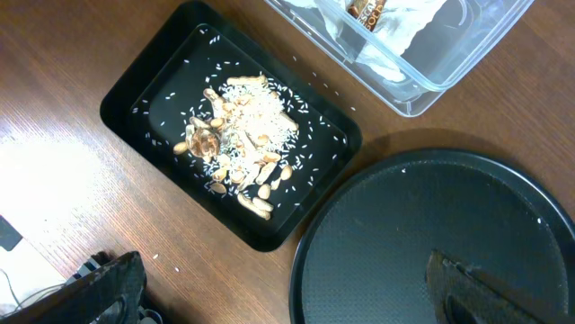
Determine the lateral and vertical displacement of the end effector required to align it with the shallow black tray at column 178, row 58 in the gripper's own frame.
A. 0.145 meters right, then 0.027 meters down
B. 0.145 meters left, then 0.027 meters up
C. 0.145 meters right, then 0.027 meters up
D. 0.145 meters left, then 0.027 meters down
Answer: B
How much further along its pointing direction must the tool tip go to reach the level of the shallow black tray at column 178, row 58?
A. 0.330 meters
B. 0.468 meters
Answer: A
